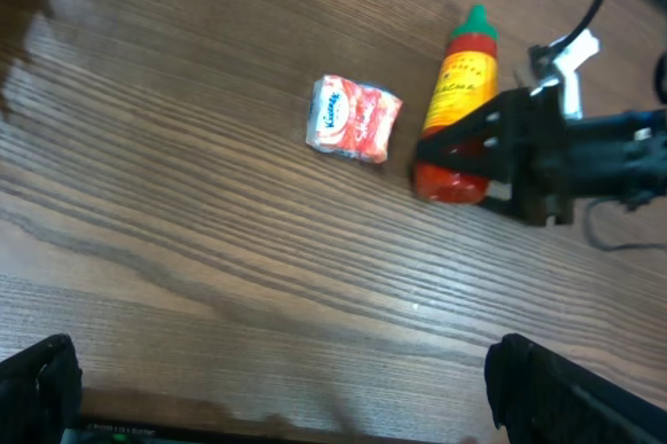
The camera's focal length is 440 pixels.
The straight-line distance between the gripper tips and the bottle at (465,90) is 0.313 m.
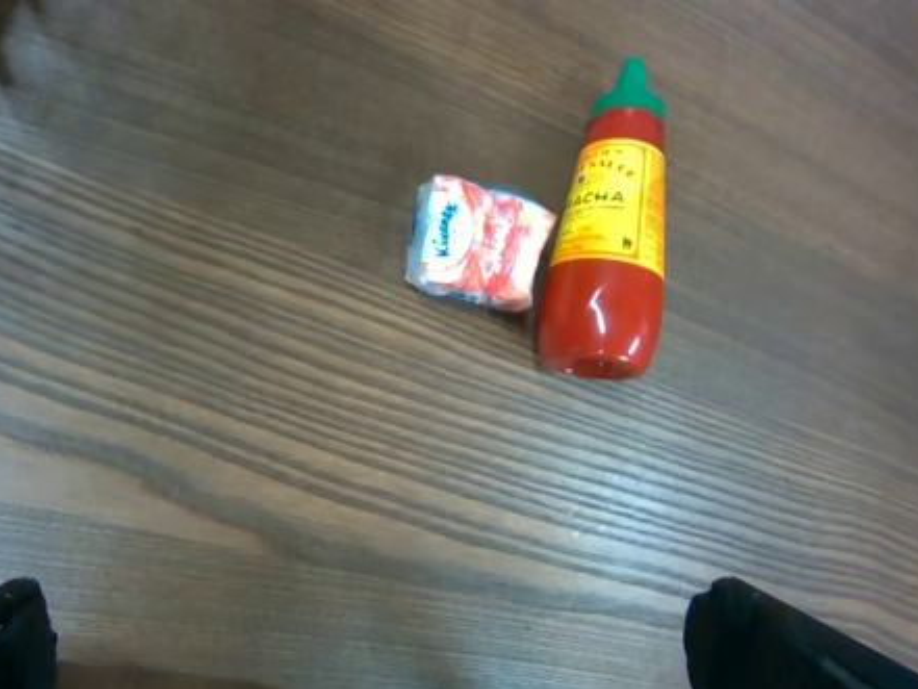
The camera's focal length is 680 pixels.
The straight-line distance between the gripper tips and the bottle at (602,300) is 0.273 m.
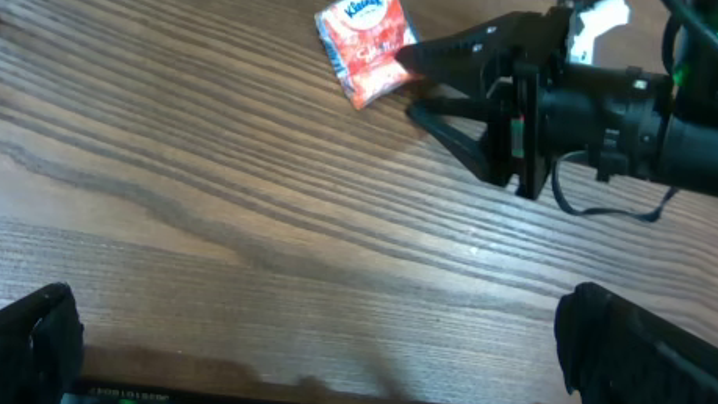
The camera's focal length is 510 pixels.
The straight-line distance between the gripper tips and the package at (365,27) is 0.255 m.
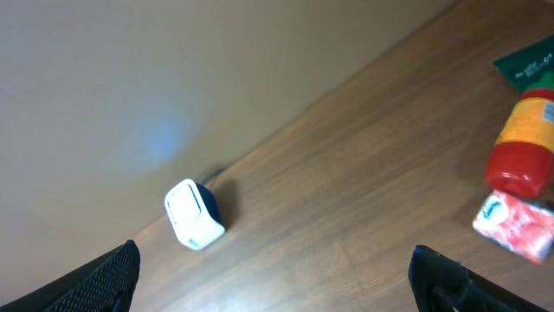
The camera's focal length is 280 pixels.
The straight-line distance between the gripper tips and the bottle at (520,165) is 0.376 m.
